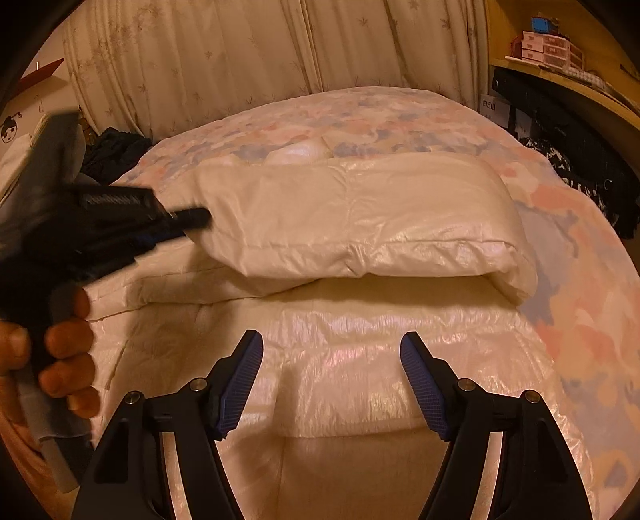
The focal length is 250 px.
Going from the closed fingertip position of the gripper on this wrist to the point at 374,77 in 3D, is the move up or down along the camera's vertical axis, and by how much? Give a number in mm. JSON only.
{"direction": "up", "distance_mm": 1189}

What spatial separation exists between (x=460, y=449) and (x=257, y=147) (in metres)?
0.549

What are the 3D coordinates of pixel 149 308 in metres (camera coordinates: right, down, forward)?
(-0.184, 0.042, 0.211)

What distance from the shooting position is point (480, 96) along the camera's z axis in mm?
1011

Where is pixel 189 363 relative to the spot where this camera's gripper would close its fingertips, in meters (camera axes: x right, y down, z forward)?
(-0.114, 0.043, 0.045)

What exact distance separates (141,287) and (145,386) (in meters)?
0.103

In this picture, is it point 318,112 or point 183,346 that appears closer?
point 183,346

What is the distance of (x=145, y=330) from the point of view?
0.642 ft

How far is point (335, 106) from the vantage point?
0.634 m

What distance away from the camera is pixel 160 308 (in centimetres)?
21.1

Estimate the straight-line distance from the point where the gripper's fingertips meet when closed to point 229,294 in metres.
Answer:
0.113

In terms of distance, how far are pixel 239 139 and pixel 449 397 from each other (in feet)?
2.079

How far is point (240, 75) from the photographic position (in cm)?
105.1

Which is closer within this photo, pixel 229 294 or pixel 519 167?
pixel 229 294

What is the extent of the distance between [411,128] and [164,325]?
0.605 m

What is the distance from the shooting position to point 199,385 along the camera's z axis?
73 millimetres

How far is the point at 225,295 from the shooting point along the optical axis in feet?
0.667

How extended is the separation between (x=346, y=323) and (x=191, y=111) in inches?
64.60

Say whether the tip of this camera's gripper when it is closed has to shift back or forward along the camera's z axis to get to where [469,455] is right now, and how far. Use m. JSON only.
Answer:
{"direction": "back", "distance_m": 0.088}

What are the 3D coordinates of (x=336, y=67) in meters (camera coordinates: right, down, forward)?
(0.069, -1.171, 1.084)

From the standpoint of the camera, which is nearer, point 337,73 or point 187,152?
point 187,152

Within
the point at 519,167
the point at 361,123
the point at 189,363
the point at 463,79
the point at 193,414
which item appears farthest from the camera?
the point at 463,79

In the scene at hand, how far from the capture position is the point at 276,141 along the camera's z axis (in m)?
0.482

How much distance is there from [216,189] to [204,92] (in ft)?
4.949

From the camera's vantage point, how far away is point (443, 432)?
0.060 metres

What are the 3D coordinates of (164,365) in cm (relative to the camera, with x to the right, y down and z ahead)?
(-14.2, 8.5, 17.3)

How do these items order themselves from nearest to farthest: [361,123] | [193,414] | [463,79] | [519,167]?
[193,414] < [519,167] < [361,123] < [463,79]
